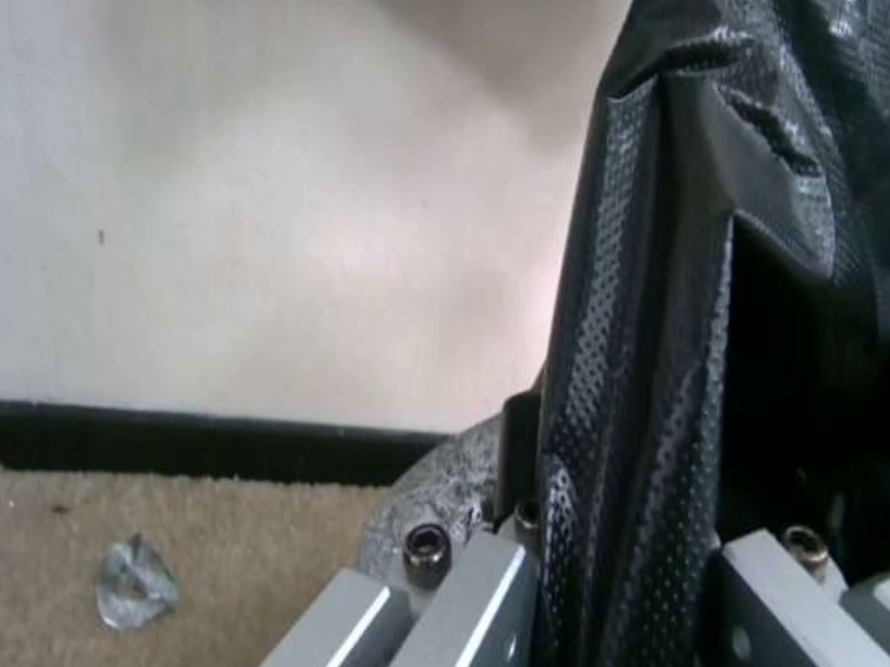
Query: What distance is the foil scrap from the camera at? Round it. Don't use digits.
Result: Forty centimetres
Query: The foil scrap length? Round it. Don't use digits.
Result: Six centimetres
